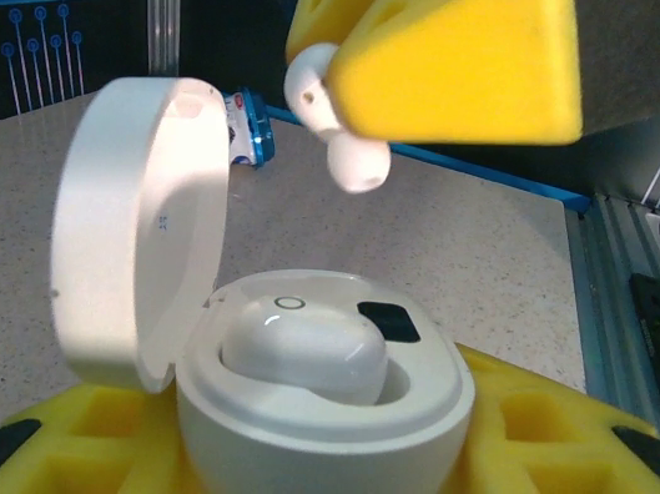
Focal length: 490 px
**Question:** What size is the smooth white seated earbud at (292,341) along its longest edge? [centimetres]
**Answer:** close to 2.0 cm

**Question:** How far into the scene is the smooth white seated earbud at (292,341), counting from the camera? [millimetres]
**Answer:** Somewhere near 58 mm.

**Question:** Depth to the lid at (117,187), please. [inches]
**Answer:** 1.8 in.

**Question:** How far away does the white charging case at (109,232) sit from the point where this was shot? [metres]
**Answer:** 0.044 m or so.

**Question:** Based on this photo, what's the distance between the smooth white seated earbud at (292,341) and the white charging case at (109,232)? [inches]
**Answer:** approx 1.0 in

